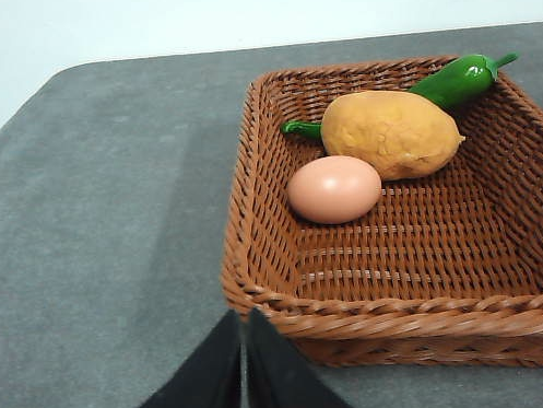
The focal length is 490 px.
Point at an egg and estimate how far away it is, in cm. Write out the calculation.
Pixel: (333, 188)
Edge pixels: (287, 189), (381, 189)
Span in the image = 381 - 287 = 94 px
True span: about 6.0 cm
Distance from the camera = focal length * true span / span in the image = 490 * 6.0 / 94 = 31.3 cm
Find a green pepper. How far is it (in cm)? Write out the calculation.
Pixel: (457, 79)
Edge pixels: (455, 59), (475, 95)
Span in the image = sqrt((475 - 455)^2 + (95 - 59)^2) = 41 px
True span: about 3.2 cm
Distance from the camera = focal length * true span / span in the image = 490 * 3.2 / 41 = 38.2 cm
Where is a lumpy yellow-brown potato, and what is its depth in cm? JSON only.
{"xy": [391, 135], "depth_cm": 32.6}
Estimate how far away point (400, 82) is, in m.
0.42
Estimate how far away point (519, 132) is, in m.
0.32
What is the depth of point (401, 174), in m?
0.34
